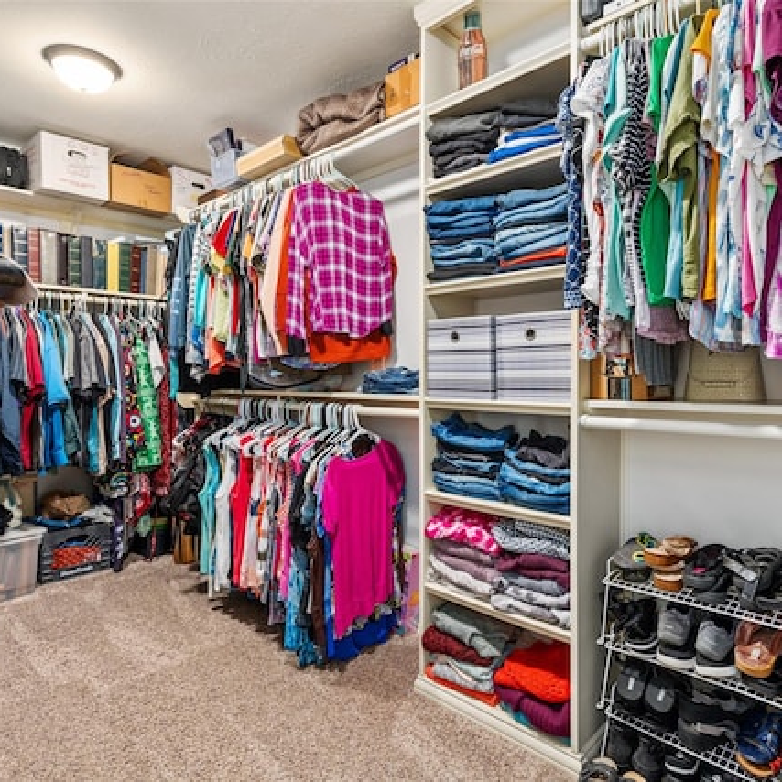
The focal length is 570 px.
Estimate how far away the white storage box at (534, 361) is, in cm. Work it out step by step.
Edge pixels: (534, 312), (534, 399)
Actual size ≈ 27.0 cm
Size in pixels = 399 - 312 = 87 px
Depth = focal length · actual size / size in pixels = 570 · 27.0 / 87 = 176.9 cm
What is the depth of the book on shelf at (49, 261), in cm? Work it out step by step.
Edge pixels: (50, 230), (50, 284)
Actual size ≈ 30.4 cm
Size in pixels = 284 - 230 = 54 px
Depth = focal length · actual size / size in pixels = 570 · 30.4 / 54 = 320.9 cm
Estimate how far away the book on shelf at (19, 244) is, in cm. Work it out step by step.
Edge pixels: (25, 226), (25, 269)
Actual size ≈ 23.3 cm
Size in pixels = 269 - 226 = 43 px
Depth = focal length · actual size / size in pixels = 570 · 23.3 / 43 = 308.9 cm
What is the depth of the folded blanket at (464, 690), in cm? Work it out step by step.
Edge pixels: (424, 669), (498, 703)
Actual size ≈ 27.4 cm
Size in pixels = √((498 - 424)² + (703 - 669)²) = 81 px
Depth = focal length · actual size / size in pixels = 570 · 27.4 / 81 = 192.8 cm
